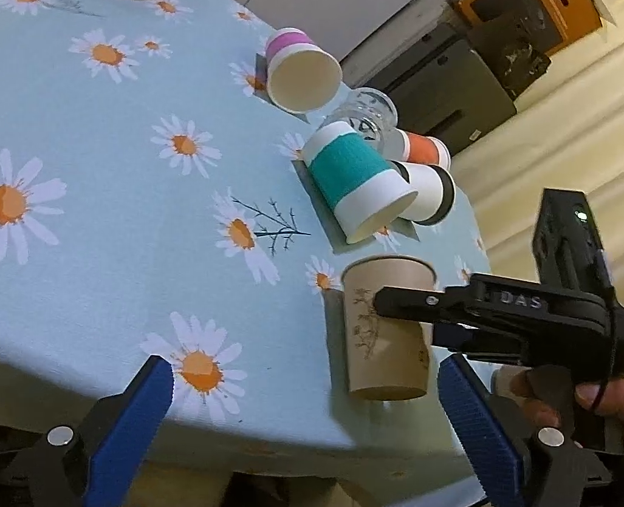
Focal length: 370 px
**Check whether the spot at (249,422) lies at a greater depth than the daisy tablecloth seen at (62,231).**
Yep.

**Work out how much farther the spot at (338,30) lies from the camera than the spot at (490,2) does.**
40.0 cm.

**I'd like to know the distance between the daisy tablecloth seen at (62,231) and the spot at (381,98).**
34.9 cm.

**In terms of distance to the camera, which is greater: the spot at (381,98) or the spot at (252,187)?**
The spot at (381,98).

